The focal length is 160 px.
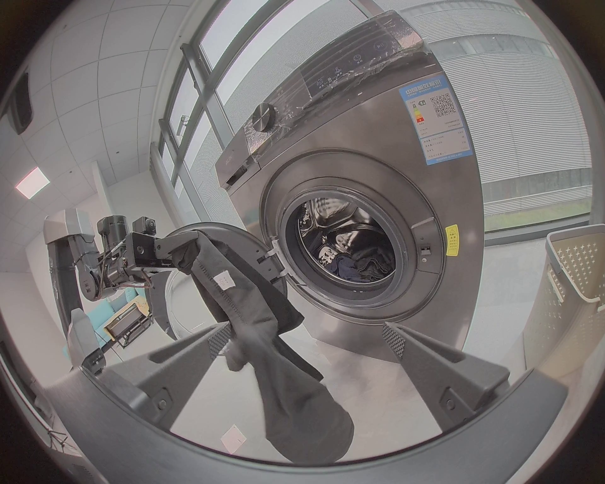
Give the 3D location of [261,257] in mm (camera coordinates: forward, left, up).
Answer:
(460, 119, -46)

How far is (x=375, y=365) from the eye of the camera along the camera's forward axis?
47.3 cm

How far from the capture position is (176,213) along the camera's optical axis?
264.2 centimetres

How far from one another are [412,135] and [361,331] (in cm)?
51.0

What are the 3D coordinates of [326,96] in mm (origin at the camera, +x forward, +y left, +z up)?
(192, -35, 215)

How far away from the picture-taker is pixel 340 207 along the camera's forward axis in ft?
2.028

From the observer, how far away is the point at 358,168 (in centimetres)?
24.1

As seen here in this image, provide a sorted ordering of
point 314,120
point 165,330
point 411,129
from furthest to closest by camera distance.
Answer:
point 165,330
point 314,120
point 411,129

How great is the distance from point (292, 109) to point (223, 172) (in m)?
0.297

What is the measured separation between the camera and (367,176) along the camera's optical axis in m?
0.240

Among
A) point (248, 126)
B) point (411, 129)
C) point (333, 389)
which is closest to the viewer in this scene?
point (411, 129)

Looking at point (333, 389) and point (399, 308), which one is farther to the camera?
point (333, 389)

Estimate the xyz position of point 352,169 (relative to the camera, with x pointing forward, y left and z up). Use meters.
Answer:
(0.248, -0.081, 0.117)

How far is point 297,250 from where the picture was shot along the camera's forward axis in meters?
0.486

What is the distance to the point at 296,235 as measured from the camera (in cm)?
48.4

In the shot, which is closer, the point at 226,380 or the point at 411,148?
the point at 411,148

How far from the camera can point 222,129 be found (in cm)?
122.8

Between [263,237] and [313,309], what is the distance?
305 millimetres

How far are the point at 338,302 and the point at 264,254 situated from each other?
254 mm

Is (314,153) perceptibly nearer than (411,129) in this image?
No

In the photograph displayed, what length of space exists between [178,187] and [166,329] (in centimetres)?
304.4

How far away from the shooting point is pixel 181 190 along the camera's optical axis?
2.448 metres

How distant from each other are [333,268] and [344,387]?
43.5cm
